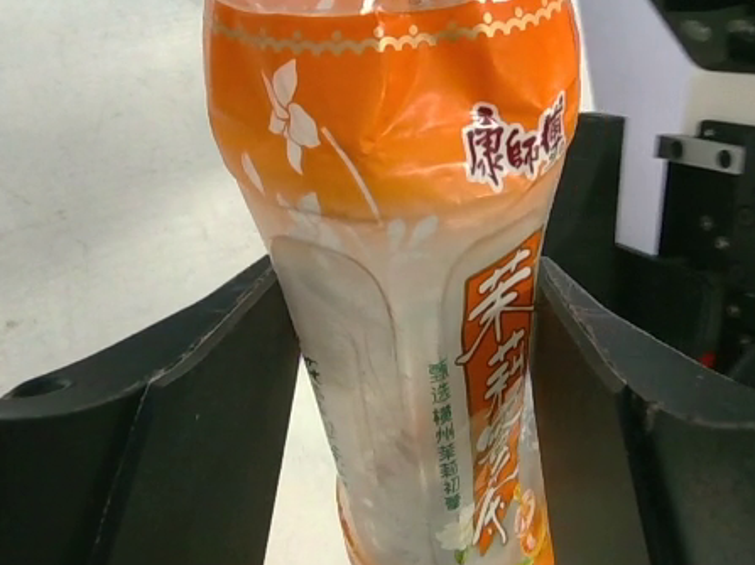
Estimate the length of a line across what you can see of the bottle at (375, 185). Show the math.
True size ≈ 4.8 cm
Edges: (240, 185), (554, 185)
Apparent size = 554 − 240 = 314 px
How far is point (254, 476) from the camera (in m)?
0.110
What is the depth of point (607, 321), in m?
0.101
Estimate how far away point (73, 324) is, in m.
0.337
